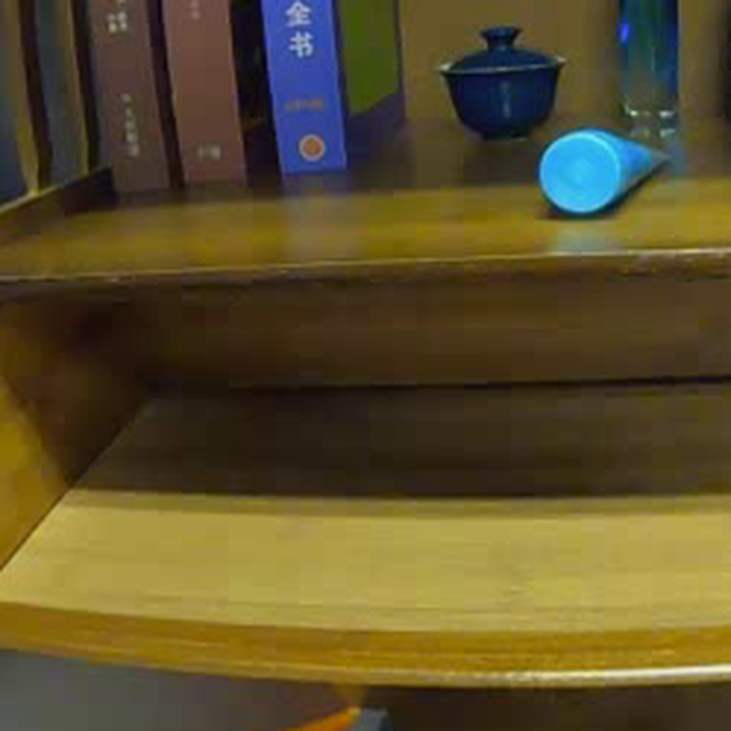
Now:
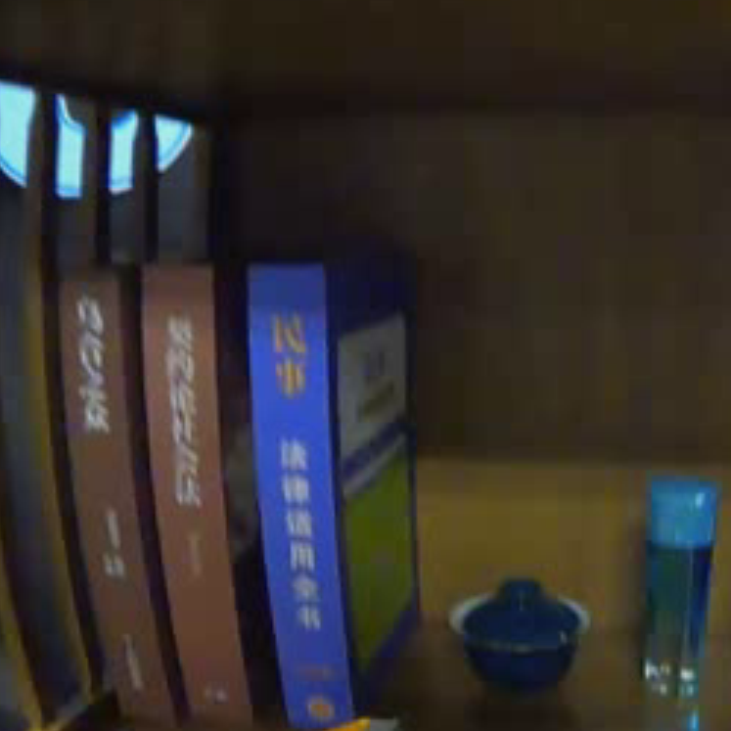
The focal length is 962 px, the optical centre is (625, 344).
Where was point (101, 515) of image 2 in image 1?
out of view
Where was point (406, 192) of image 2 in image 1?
out of view
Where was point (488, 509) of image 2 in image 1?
out of view
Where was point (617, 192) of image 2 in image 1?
out of view
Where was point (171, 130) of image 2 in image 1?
out of view
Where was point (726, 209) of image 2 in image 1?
out of view
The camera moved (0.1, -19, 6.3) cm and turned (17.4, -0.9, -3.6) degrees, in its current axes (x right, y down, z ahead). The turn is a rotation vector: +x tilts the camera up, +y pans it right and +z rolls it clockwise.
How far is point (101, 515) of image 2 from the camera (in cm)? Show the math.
In image 1: out of view, so can't triangulate
Depth by eye ≈ 39.9 cm
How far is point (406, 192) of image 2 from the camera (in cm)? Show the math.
In image 1: out of view, so can't triangulate
Depth by eye ≈ 58.3 cm
